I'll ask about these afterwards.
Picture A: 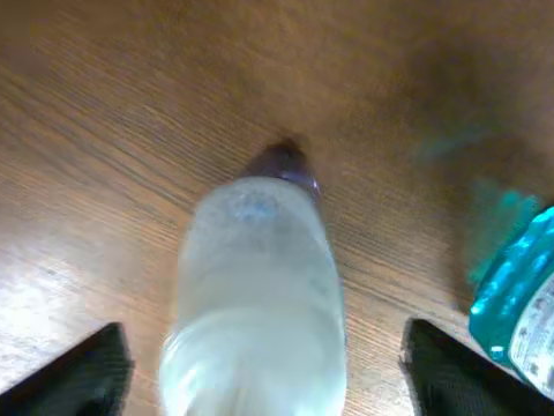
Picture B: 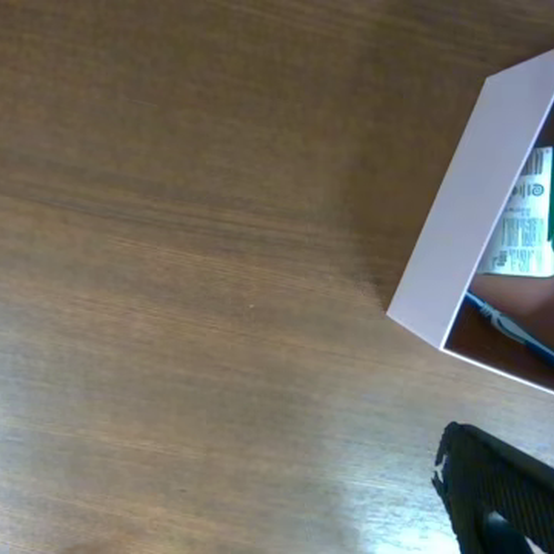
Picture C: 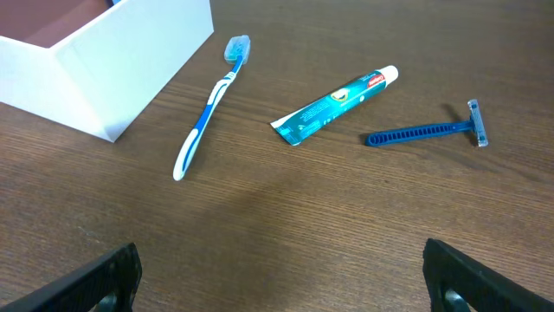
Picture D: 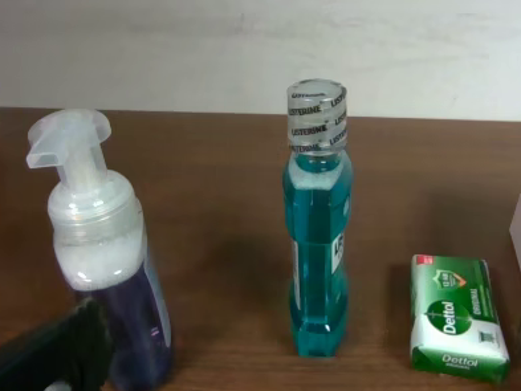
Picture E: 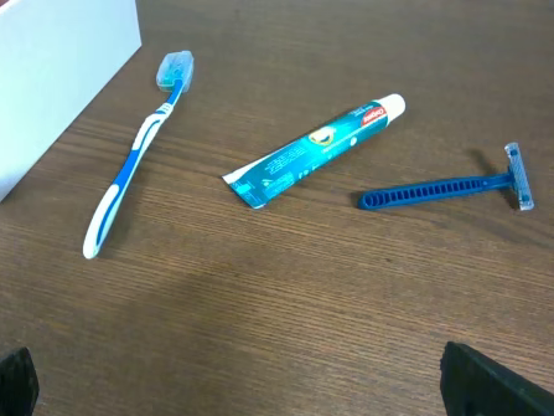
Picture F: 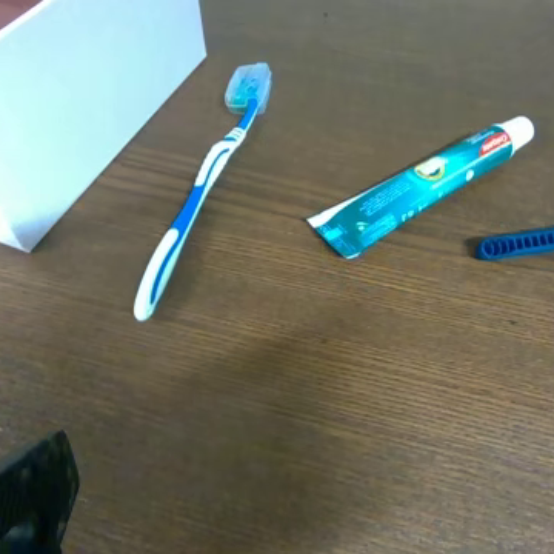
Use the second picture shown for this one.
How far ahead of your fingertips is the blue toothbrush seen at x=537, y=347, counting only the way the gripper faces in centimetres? 25.8
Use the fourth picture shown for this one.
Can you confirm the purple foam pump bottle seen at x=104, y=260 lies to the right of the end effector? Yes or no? no
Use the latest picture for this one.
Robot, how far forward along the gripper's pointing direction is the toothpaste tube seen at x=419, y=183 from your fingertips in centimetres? 18.8
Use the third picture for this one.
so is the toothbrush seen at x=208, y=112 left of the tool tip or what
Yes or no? yes
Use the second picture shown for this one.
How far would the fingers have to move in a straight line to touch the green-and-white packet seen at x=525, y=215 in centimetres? 33.5
